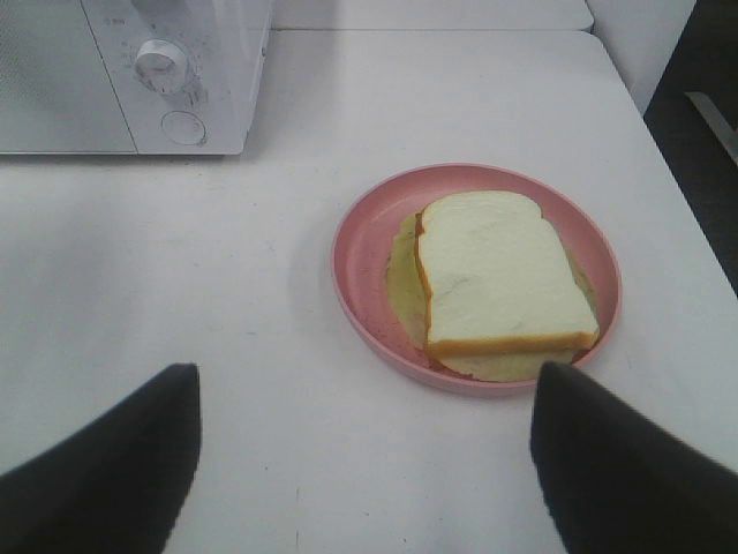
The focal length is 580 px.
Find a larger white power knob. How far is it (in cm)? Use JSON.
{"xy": [163, 64], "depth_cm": 42.8}
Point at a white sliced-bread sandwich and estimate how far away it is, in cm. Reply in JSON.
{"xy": [503, 294], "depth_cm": 37.3}
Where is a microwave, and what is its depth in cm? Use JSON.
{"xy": [104, 75], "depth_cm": 45.3}
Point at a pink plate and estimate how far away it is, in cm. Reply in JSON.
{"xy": [362, 245], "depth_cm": 45.0}
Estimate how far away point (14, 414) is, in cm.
37.2
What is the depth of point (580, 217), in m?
0.45
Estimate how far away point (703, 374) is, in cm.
39.5
